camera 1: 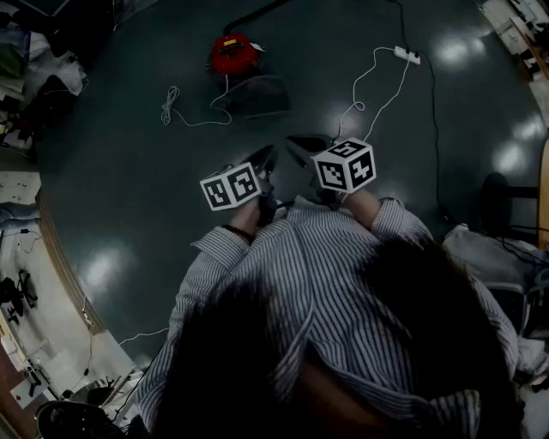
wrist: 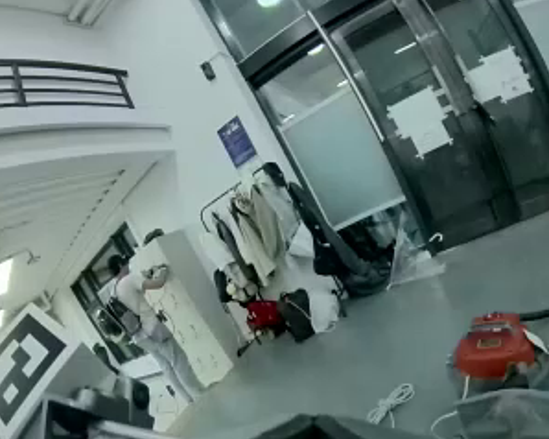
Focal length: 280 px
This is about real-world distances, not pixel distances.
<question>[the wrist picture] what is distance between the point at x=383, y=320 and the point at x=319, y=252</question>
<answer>The distance is about 2.7 ft.</answer>
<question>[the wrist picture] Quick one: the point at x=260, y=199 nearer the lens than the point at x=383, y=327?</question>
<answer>No</answer>
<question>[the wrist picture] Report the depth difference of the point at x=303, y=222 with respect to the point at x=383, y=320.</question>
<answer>The gap is 2.1 ft.</answer>
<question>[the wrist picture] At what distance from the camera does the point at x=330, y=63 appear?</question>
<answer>8.9 ft from the camera.</answer>
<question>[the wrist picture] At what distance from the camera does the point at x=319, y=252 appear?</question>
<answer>Approximately 7.8 ft.</answer>
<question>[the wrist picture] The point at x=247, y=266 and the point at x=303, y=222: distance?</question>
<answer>Roughly 2.2 ft.</answer>
